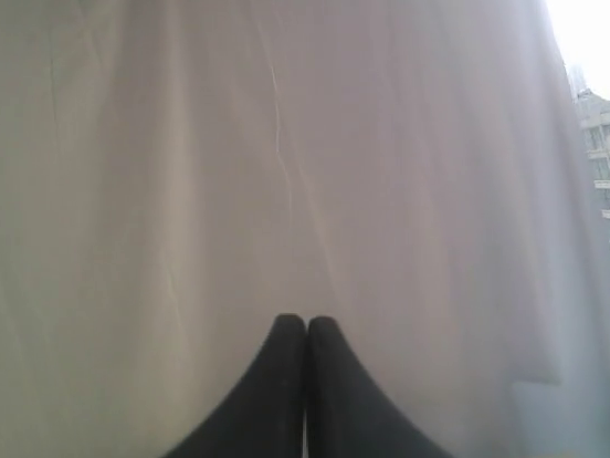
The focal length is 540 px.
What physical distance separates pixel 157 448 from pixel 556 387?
626 mm

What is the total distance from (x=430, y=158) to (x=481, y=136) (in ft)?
0.25

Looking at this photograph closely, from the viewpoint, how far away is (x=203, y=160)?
0.81 m

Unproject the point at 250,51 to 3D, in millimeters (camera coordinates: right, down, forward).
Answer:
(-79, -255, 774)

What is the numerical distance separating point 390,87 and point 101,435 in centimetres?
71.4

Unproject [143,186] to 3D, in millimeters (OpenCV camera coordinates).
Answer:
(-246, -65, 826)

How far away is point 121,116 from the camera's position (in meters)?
0.81

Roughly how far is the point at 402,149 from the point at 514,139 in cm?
15.8

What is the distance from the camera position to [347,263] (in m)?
0.82

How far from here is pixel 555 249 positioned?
0.79 metres

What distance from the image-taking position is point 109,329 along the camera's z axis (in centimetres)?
87.6

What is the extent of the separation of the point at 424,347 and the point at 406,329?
0.04 metres

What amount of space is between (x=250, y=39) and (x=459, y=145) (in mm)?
337

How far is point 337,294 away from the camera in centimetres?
83.5

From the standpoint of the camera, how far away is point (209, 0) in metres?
0.77

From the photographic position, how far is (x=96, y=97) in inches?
31.79

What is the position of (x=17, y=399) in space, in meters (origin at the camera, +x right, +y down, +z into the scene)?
(-0.468, 0.277, 0.908)

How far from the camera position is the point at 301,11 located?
2.490 ft
